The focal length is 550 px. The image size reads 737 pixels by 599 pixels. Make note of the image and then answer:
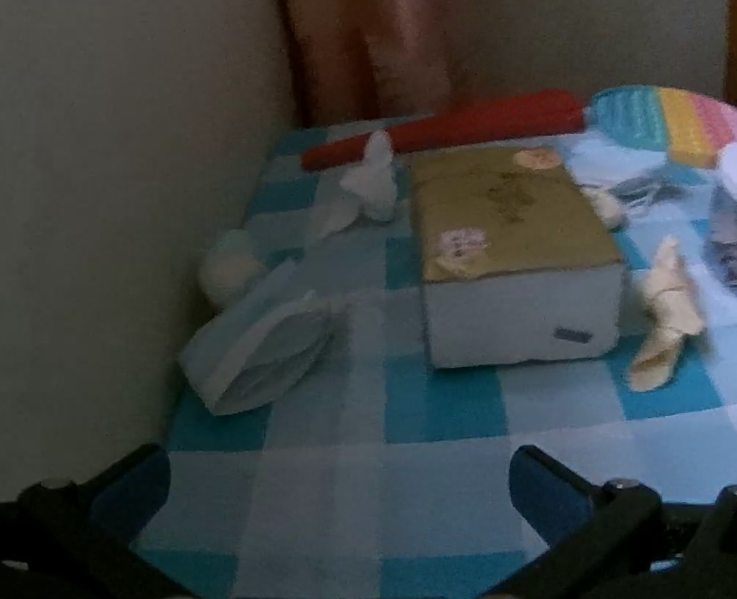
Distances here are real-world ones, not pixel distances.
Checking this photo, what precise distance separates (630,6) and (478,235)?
1.116 m

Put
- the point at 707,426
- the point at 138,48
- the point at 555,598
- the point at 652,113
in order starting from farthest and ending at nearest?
1. the point at 652,113
2. the point at 138,48
3. the point at 707,426
4. the point at 555,598

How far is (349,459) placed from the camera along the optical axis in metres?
0.226

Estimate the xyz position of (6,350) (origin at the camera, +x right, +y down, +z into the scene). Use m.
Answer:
(-0.115, 0.015, 0.147)

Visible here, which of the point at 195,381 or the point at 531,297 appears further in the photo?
the point at 195,381

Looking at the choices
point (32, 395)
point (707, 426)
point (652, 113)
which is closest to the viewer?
point (32, 395)

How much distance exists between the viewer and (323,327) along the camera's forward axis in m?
0.269

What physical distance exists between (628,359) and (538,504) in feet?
0.530

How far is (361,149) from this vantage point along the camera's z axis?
0.468 meters

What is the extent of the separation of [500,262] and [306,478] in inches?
4.80

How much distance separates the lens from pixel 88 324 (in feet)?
0.651

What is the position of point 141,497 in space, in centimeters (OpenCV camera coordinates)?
(-5.1, 4.5, 11.1)

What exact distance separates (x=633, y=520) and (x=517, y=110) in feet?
1.522

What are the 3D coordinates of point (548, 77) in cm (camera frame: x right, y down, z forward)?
(41.1, -50.4, 112.0)

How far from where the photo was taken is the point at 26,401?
0.154 metres

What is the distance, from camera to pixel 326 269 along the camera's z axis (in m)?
0.343

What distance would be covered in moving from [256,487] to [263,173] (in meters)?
0.326

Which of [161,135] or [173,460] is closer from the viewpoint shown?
[173,460]

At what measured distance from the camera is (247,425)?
247 mm

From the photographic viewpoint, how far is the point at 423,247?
0.793 feet

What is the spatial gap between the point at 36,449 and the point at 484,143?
1.408ft

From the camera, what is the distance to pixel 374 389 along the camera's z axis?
256mm
